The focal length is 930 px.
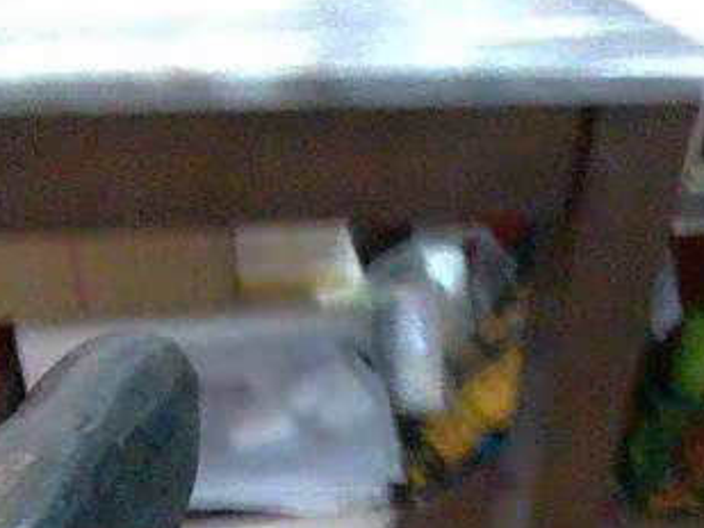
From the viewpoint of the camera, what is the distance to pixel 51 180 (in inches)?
17.89

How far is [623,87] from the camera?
455mm

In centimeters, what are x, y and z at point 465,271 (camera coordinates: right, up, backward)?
(13.2, -0.9, -105.7)

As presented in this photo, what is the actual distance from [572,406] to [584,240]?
0.420 ft

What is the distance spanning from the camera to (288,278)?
3.466 feet

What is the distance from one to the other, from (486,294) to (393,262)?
0.13m

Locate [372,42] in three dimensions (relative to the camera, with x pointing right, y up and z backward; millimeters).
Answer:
(11, 109, -470)

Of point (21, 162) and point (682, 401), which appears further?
point (682, 401)

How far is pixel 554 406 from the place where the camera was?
59.7 centimetres

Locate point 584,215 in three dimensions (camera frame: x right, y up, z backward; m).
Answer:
(0.132, 0.028, -0.519)

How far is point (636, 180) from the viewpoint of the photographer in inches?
20.06

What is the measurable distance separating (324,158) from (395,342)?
1.772ft

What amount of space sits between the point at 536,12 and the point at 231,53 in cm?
19.4

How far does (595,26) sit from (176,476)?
1.574ft

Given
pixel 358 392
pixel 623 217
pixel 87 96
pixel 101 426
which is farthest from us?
pixel 358 392

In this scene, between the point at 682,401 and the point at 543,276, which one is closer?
the point at 543,276

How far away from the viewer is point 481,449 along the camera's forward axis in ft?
3.36

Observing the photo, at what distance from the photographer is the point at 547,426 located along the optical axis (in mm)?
606

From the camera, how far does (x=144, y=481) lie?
84mm

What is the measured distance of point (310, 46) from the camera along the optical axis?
1.497 ft

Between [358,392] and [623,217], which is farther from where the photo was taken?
[358,392]

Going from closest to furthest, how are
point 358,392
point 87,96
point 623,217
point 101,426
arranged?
point 101,426
point 87,96
point 623,217
point 358,392

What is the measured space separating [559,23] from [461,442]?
23.07 inches
